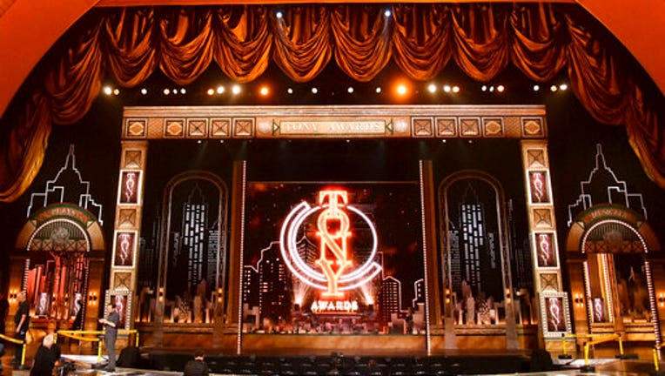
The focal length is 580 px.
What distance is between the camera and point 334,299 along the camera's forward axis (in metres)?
12.9

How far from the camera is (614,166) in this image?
12789mm

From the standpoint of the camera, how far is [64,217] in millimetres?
12602

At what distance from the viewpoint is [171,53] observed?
11.1 metres

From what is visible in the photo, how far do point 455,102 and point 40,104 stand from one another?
8.63 metres

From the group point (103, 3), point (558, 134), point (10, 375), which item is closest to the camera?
point (10, 375)

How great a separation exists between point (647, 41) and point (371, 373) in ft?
22.8

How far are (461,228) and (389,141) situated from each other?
2560 mm

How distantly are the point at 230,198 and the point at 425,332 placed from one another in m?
5.28

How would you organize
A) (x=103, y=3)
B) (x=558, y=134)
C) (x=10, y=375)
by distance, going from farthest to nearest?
1. (x=558, y=134)
2. (x=103, y=3)
3. (x=10, y=375)

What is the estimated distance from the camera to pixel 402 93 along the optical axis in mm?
12922

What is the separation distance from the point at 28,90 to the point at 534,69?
9.68 meters

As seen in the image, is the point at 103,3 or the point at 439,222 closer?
the point at 103,3

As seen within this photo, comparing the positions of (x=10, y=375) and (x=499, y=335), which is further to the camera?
(x=499, y=335)

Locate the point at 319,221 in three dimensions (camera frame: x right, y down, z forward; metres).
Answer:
(-0.31, 0.77, 13.29)

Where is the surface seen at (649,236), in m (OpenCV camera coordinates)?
(6.74, 1.03, 12.37)

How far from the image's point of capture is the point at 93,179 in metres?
12.9

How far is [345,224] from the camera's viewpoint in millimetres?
13234

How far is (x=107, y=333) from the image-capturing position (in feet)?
29.1

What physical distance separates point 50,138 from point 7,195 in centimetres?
196

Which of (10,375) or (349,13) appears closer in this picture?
(10,375)

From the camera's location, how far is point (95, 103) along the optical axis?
13.1 m

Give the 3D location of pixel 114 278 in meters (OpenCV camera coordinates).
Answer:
(-4.71, 1.95, 12.59)
